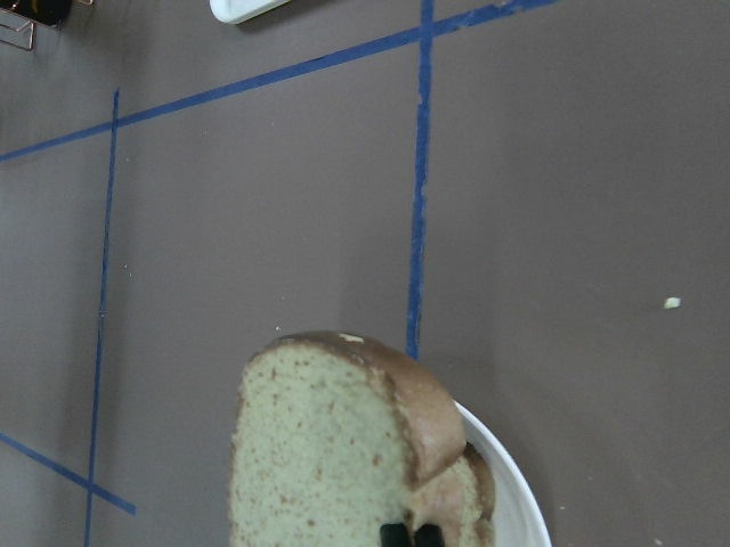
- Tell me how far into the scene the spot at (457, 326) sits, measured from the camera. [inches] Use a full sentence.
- The estimated depth of the spot at (457, 326) from the camera is 13.2 in.
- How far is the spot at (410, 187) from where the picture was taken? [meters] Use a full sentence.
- The spot at (410, 187) sits 0.362 m from the camera.
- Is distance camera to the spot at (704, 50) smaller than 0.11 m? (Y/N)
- N
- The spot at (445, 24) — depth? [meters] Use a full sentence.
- The spot at (445, 24) is at a depth of 0.349 m.
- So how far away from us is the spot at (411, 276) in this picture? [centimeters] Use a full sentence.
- The spot at (411, 276) lies at roughly 35.8 cm from the camera.
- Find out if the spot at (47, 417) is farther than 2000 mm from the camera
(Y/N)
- N
